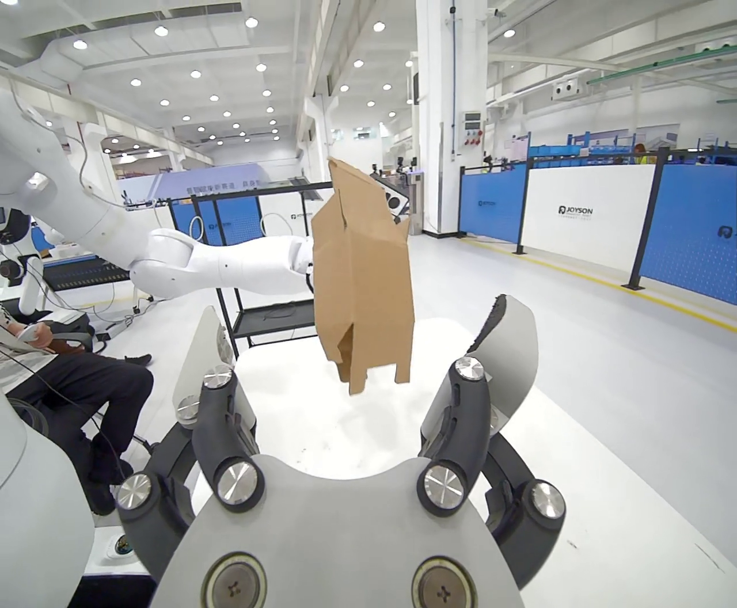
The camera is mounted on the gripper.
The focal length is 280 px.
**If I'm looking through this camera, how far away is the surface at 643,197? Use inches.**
around 83 inches

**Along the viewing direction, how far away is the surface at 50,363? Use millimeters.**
around 809 millimeters

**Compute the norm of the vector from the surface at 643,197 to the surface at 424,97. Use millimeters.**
around 3089 millimeters

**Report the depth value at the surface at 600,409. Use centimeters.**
around 118 centimeters

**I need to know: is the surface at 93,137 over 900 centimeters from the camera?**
no

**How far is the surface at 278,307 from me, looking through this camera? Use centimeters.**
around 167 centimeters

